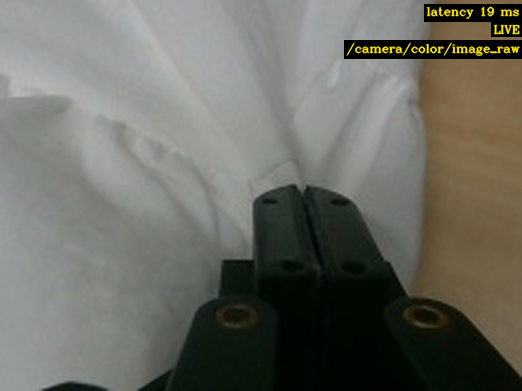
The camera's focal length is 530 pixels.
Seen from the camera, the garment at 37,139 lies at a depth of 12.9 cm.
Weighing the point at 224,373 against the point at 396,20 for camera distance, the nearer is the point at 224,373.
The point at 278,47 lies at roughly 13.3 cm from the camera.
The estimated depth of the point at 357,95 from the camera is 12.1 cm.
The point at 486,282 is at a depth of 10.9 cm.
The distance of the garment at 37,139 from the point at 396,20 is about 9.5 cm.
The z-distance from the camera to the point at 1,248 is 10.9 cm.
